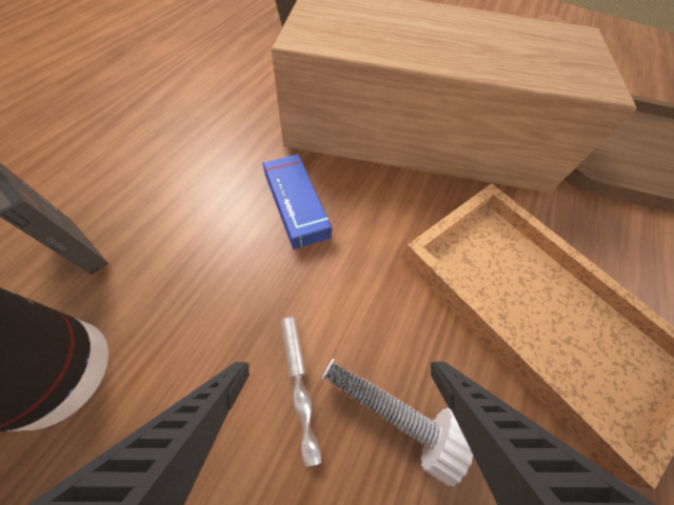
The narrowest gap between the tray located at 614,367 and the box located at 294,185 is 4.9 centimetres.
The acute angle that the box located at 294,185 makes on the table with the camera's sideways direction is 68°.
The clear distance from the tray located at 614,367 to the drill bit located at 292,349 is 8.0 centimetres.
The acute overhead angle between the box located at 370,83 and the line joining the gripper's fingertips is 10°.
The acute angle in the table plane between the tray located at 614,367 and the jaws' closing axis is 52°.
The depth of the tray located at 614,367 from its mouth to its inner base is 1.1 centimetres.
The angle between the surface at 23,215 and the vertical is 0°.
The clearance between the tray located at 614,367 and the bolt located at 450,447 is 4.4 centimetres.
